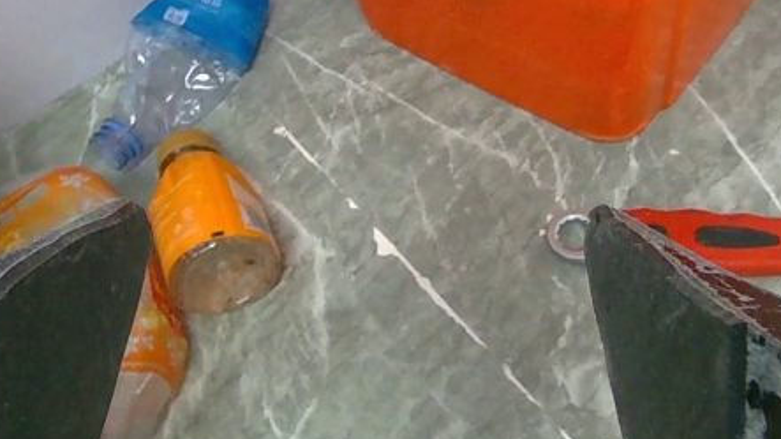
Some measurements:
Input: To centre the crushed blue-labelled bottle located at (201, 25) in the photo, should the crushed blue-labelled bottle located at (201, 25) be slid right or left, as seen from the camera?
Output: Right.
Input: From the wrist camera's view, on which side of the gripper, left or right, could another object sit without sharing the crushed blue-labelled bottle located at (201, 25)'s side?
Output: Right.
